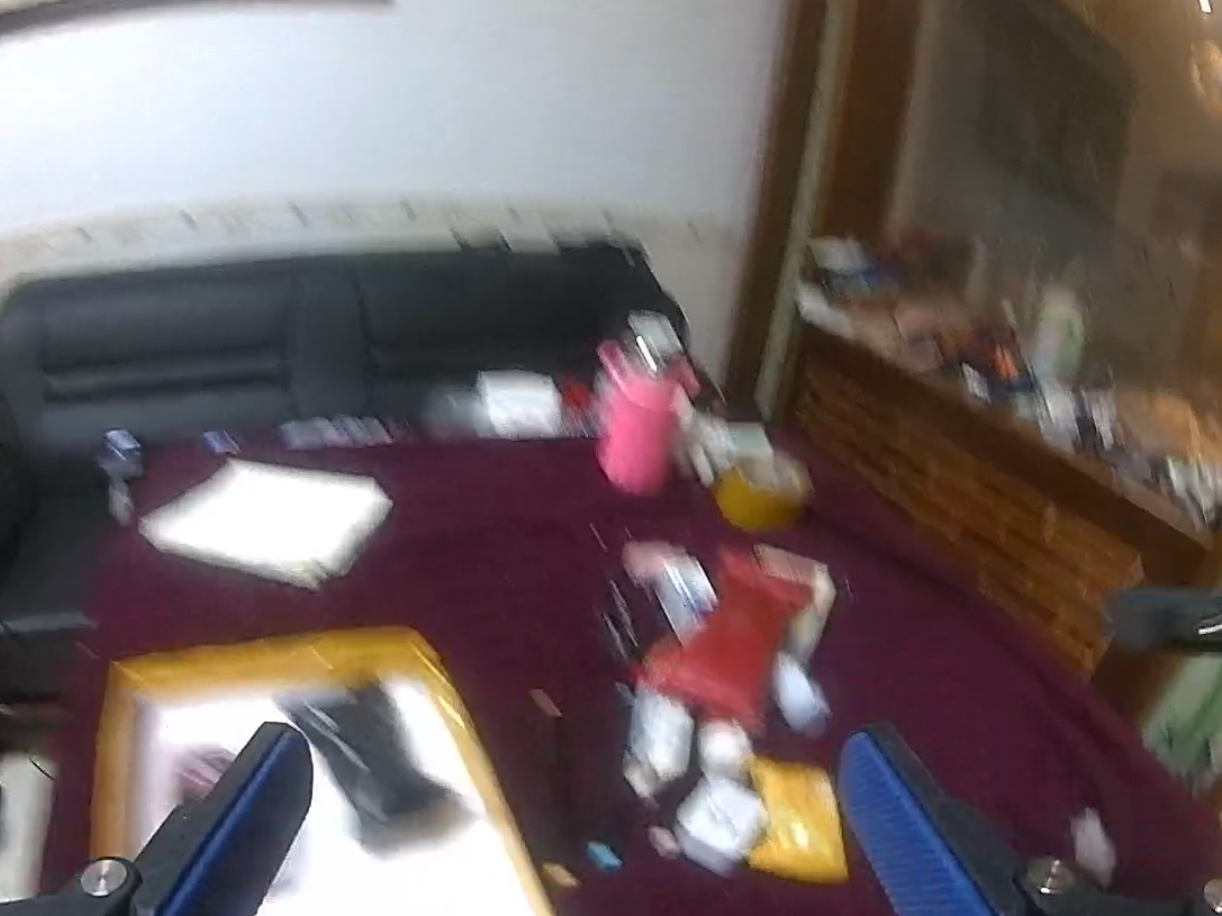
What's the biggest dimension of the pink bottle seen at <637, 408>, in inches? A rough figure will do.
6

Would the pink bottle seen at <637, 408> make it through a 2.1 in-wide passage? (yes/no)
no

